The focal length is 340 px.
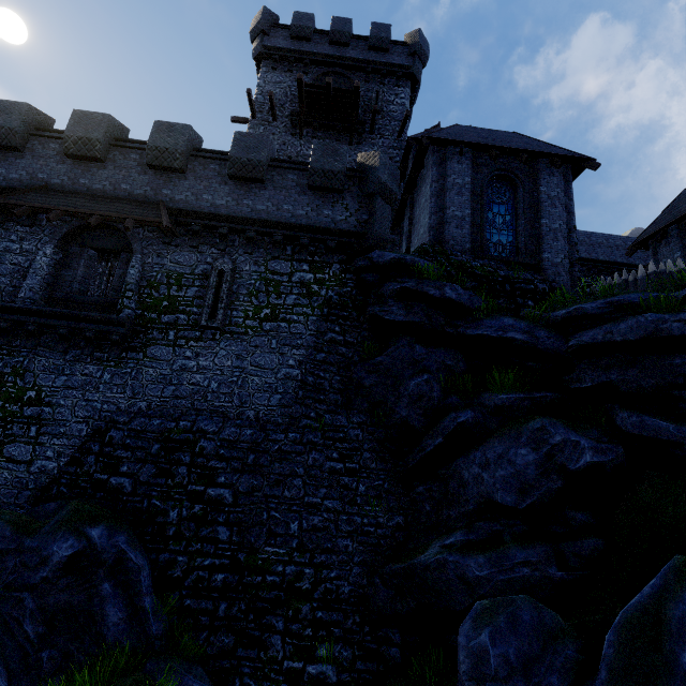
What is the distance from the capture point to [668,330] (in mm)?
7434

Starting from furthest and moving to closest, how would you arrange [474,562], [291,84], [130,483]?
[291,84] → [130,483] → [474,562]

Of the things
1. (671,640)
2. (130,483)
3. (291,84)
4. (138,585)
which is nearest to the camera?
(671,640)

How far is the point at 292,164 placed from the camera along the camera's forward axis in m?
13.4

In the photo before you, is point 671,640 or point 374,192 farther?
point 374,192

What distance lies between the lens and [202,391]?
37.4 ft

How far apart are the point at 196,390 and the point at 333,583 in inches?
280

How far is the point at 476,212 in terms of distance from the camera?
1362cm

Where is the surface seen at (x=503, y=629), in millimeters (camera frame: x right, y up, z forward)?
(2161, -3866, 4625)

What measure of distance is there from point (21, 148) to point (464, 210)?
1679 centimetres

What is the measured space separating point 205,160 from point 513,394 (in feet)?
44.5

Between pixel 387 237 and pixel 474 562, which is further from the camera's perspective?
pixel 387 237

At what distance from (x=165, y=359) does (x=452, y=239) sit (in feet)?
36.8

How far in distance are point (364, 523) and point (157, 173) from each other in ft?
46.7

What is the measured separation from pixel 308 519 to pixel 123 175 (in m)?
13.8

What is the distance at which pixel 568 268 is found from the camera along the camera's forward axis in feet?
42.7

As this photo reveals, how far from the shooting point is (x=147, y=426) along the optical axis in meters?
10.8

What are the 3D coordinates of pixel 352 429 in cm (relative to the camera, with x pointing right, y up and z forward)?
(29, -274, 1089)

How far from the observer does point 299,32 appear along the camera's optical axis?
21.9m

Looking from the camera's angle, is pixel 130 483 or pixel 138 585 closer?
pixel 138 585

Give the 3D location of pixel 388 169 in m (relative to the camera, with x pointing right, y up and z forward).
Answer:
(1.78, 6.76, 13.39)

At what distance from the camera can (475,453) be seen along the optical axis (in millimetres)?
8797

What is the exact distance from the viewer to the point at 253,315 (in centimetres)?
1216
